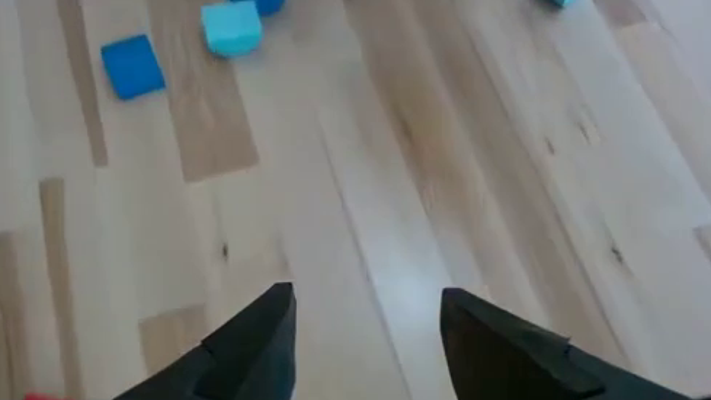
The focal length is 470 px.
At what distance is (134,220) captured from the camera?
27.2cm

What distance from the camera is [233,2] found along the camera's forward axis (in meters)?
0.319

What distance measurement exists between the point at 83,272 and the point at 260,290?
0.336ft

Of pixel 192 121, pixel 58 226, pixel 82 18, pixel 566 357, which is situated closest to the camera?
pixel 566 357

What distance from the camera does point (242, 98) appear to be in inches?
12.10

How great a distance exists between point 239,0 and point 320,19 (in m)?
0.057

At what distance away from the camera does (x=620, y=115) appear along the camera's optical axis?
1.069 feet

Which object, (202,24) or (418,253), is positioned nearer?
(418,253)

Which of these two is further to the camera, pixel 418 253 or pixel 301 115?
pixel 301 115

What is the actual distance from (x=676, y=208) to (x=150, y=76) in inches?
13.41

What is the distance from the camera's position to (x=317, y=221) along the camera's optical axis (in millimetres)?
282

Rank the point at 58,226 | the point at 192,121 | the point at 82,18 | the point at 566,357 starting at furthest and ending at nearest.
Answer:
the point at 82,18 > the point at 192,121 > the point at 58,226 > the point at 566,357

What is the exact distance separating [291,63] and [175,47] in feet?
0.262

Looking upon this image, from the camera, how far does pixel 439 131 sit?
1.019 feet

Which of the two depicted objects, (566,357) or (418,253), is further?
(418,253)

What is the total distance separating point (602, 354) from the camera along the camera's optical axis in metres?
0.267

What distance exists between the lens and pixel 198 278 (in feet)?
0.863

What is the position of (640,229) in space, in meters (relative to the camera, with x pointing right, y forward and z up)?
(0.173, 0.297, -0.018)

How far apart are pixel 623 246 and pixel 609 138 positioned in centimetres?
7.3

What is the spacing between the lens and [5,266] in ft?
0.837

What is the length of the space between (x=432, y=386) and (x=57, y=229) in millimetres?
233

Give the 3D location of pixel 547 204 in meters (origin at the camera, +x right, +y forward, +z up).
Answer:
(0.117, 0.298, -0.003)

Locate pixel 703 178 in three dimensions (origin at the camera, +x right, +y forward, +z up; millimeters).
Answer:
(220, 314, 13)
